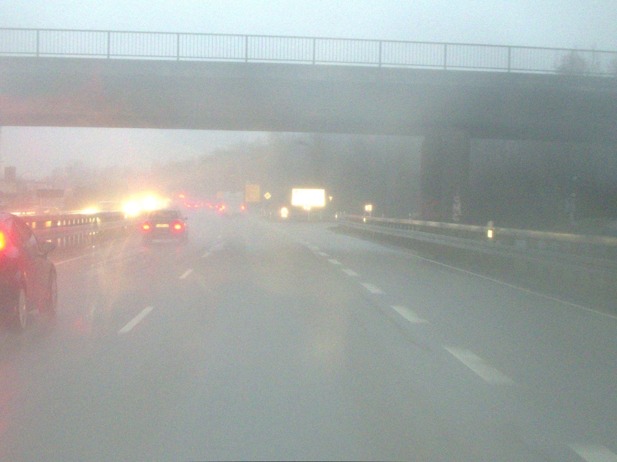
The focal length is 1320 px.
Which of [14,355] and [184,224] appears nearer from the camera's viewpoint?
[14,355]

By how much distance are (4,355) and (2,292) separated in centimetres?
66

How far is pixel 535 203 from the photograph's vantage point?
115ft

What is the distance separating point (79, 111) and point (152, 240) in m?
5.73

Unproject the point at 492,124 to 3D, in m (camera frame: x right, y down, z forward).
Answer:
(7.10, -4.10, 51.12)

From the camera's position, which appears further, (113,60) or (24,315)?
(113,60)

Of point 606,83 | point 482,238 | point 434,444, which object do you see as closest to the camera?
point 434,444

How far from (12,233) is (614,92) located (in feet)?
128

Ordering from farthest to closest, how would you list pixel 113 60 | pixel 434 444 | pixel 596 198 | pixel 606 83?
pixel 596 198, pixel 606 83, pixel 113 60, pixel 434 444

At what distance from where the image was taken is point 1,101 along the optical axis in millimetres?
47990

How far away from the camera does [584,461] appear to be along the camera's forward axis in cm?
792

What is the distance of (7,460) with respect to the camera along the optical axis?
25.1 ft

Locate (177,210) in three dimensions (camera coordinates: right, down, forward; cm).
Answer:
(-502, -79, 5056)

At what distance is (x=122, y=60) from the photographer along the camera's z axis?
46.2 meters

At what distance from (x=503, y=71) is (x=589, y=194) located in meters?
27.2

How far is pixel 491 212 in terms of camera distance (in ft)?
116

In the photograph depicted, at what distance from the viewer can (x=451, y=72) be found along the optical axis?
48.3m

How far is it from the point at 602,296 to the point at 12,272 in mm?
13190

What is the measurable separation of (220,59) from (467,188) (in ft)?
36.3

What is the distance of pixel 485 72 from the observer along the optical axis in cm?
4837

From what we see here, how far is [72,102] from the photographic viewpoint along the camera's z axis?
4840 centimetres

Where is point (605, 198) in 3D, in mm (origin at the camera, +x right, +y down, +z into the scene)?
(16549, -1794, 74031)

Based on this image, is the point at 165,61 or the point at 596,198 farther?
the point at 596,198
